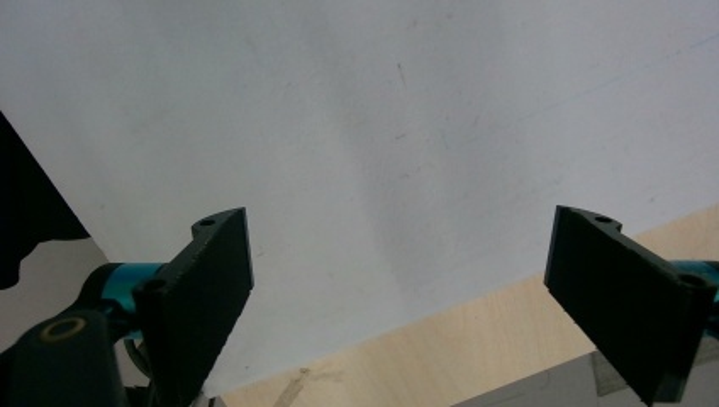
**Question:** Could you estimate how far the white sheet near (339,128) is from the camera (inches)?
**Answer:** 9.6 inches

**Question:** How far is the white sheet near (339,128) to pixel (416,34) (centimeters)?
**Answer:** 7.5 centimeters

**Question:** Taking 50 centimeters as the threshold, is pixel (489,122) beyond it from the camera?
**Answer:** nope

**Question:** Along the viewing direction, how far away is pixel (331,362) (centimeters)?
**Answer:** 32.2 centimeters

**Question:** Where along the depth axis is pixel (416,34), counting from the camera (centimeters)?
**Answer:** 23.0 centimeters

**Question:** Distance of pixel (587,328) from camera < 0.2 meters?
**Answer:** yep

